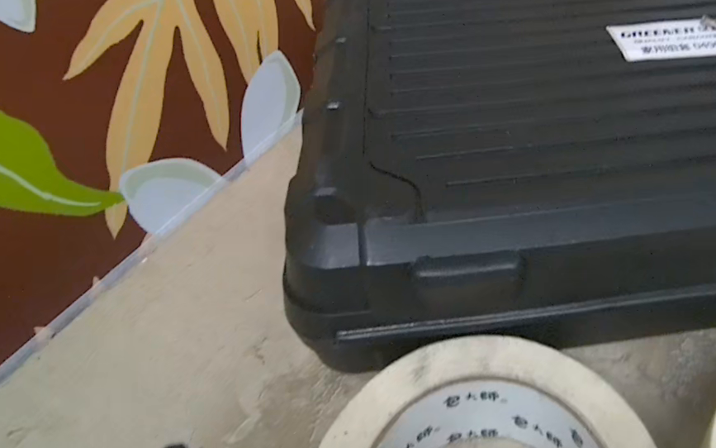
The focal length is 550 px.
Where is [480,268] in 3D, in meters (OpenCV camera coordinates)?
(0.043, 0.014, 0.191)

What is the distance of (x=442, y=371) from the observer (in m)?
0.20

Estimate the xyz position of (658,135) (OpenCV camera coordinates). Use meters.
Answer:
(0.126, -0.035, 0.211)

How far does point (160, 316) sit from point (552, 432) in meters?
0.19

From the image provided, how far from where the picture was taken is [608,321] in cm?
21.1

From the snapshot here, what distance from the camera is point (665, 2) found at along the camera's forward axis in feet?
0.97

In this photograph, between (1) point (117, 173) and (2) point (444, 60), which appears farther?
(1) point (117, 173)

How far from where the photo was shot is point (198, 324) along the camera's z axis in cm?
28.8

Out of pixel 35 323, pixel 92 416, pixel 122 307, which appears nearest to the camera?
pixel 92 416

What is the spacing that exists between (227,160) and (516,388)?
0.989 ft

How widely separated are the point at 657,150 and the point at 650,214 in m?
0.03

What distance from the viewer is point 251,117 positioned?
44.3 centimetres

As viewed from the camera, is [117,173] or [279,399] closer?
[279,399]

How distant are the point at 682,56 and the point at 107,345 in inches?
12.02

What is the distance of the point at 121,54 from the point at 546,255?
0.886 feet

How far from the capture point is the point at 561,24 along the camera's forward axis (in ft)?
0.96

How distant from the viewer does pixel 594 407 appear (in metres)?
0.18

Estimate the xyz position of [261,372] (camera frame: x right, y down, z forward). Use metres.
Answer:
(-0.038, 0.058, 0.262)

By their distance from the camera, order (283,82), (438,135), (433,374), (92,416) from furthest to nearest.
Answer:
(283,82) → (92,416) → (438,135) → (433,374)

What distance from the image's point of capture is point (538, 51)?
0.895 ft

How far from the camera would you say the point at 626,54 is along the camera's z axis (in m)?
0.26

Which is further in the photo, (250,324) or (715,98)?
(250,324)

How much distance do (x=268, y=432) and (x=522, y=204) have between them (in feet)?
0.43
